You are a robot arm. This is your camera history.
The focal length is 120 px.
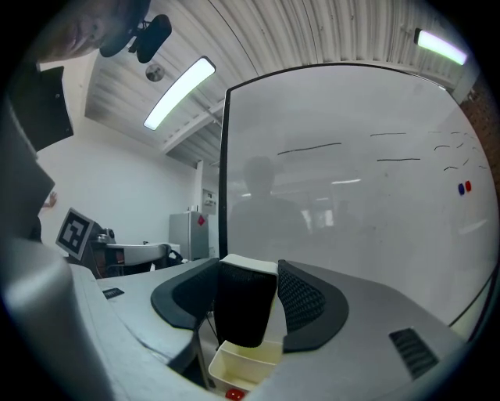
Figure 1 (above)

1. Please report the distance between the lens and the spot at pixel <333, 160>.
18.5 centimeters
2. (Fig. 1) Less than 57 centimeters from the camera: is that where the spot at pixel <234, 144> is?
Yes
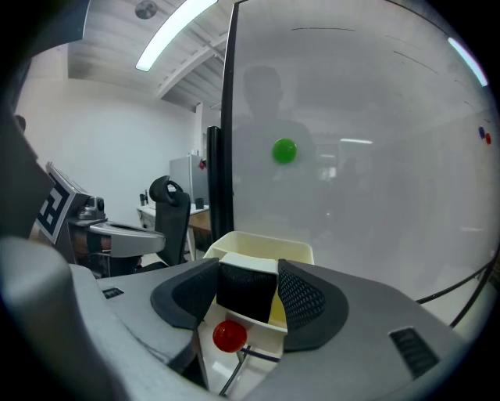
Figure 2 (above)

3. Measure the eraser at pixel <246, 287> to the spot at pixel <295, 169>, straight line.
13.4 centimeters
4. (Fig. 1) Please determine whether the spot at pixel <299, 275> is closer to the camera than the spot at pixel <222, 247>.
Yes
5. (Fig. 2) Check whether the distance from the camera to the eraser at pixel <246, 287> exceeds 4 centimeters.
Yes
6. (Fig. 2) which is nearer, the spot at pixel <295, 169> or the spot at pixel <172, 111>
The spot at pixel <295, 169>
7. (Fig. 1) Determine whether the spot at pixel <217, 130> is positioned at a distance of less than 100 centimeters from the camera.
No
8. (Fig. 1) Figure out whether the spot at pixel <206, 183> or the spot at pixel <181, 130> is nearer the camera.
The spot at pixel <181, 130>
